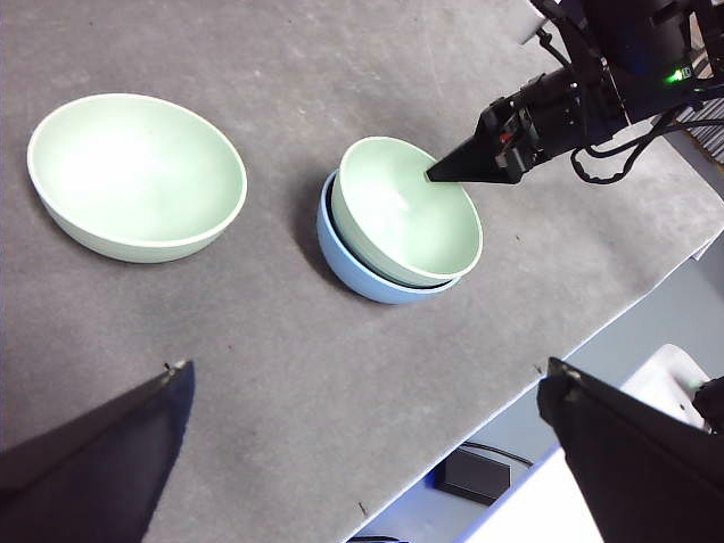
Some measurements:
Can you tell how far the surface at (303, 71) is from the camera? Maybe 23.4 in.
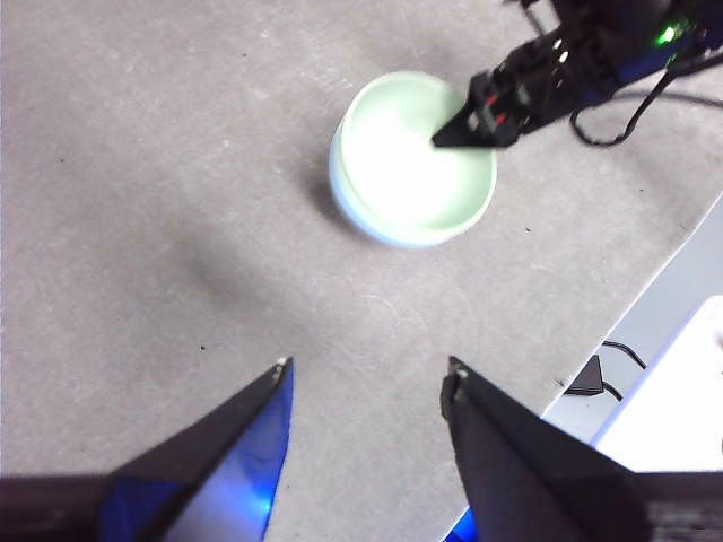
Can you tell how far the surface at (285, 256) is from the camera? Maybe 19.8 in.
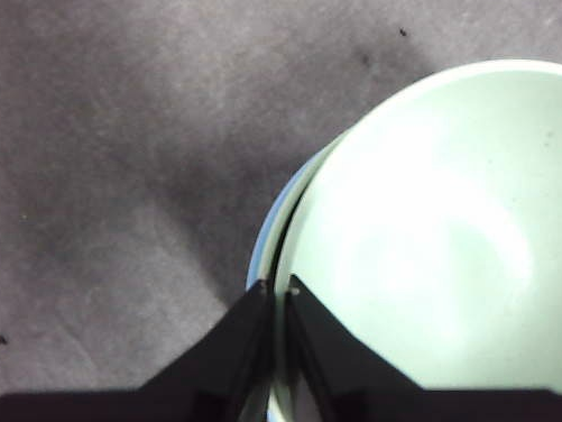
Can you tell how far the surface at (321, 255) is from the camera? Maybe 6.3 in.
